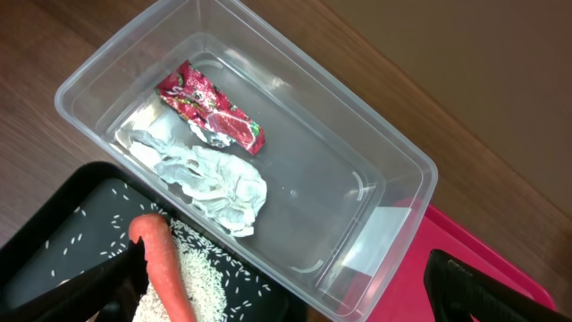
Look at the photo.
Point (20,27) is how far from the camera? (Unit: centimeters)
32.8 cm
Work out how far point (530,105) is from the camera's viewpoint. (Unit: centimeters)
39.8 cm
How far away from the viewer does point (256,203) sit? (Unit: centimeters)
32.0 cm
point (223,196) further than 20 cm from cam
Yep
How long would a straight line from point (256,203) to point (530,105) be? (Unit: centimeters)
39.9 cm
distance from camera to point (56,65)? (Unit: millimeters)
329 mm
